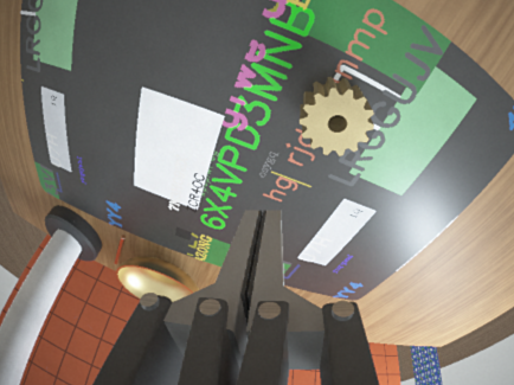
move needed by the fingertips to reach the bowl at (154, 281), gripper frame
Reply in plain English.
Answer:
Move the gripper 17.6 centimeters left, 19.6 centimeters down and 15.1 centimeters forward.
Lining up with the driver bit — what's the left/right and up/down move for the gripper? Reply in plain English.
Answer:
That's 20.0 centimeters left and 13.1 centimeters down.
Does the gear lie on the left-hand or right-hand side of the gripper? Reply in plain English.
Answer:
Easy: right.
